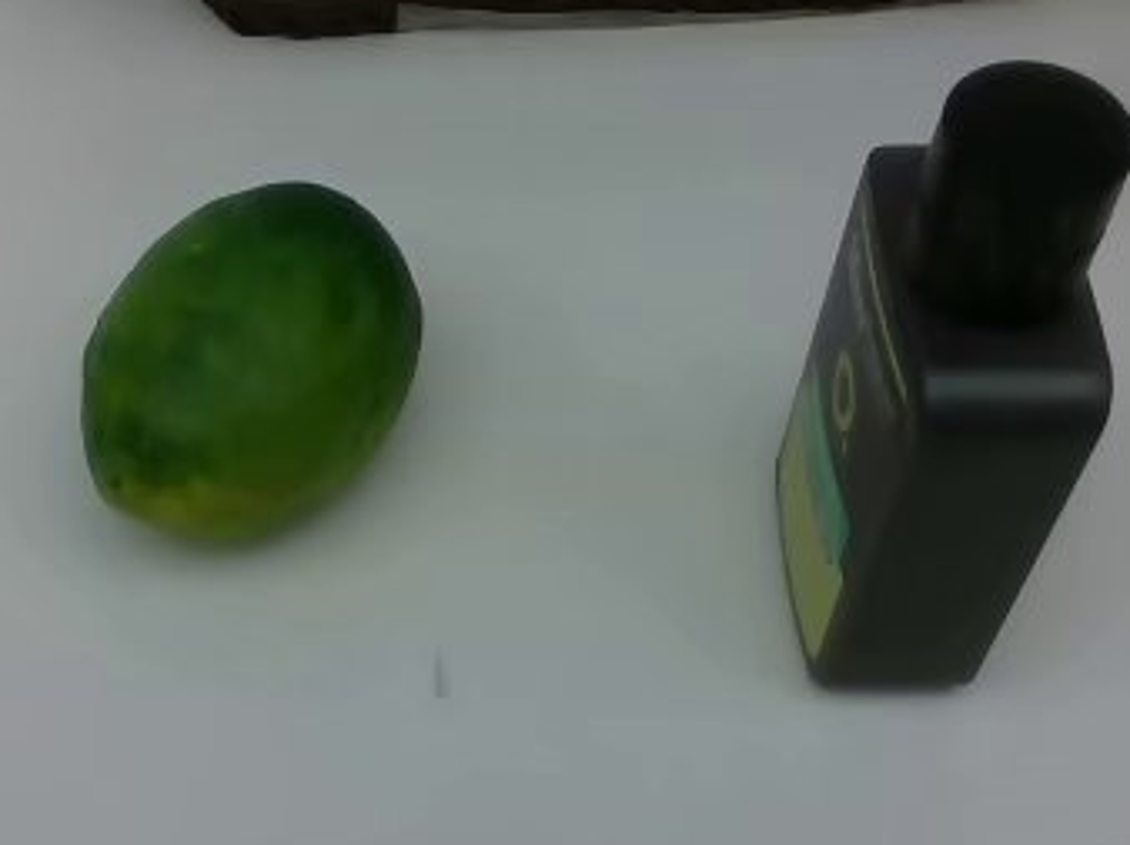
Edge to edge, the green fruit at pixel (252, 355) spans 6.2 cm.
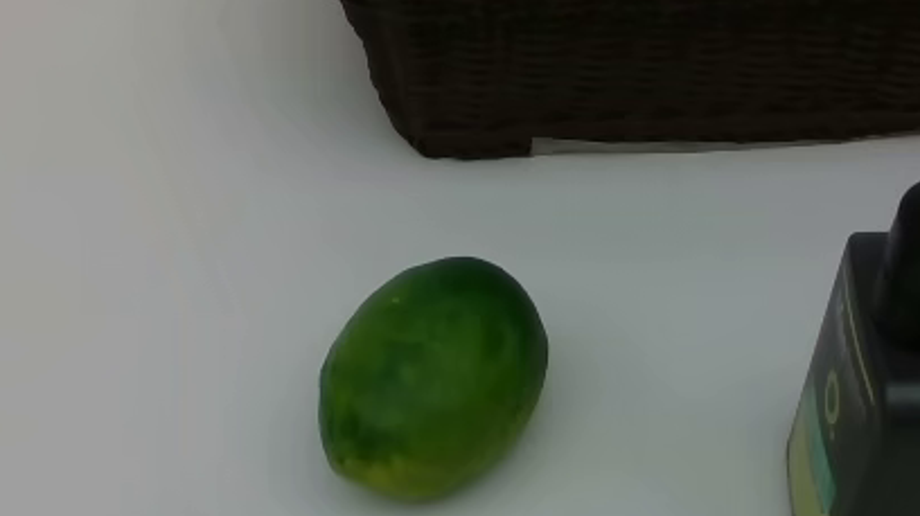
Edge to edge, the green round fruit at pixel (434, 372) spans 6.1 cm.
